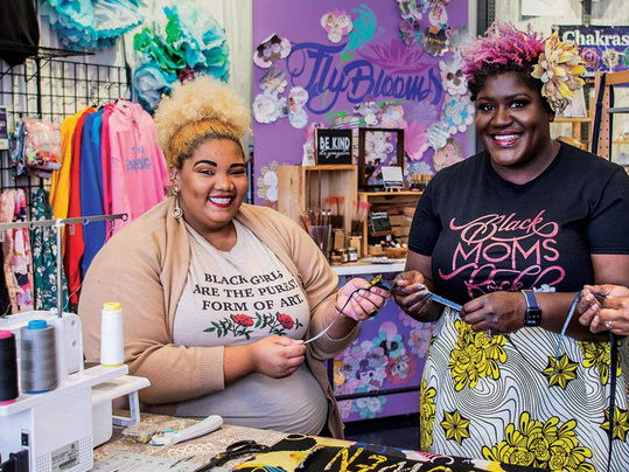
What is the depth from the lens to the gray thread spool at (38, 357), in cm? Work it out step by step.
Opposite edges: (36, 319), (39, 394)
True size across the view ~ 15.0 cm
Size in the image = sqrt((39 - 36)**2 + (394 - 319)**2) = 75 px
Focal length ~ 820 px
Depth = focal length * true size / size in the image = 820 * 15.0 / 75 = 164.0 cm
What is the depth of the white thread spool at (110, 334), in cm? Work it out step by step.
Opposite edges: (112, 302), (111, 366)
True size across the view ~ 14.8 cm
Size in the image = sqrt((112 - 111)**2 + (366 - 302)**2) = 64 px
Depth = focal length * true size / size in the image = 820 * 14.8 / 64 = 189.6 cm
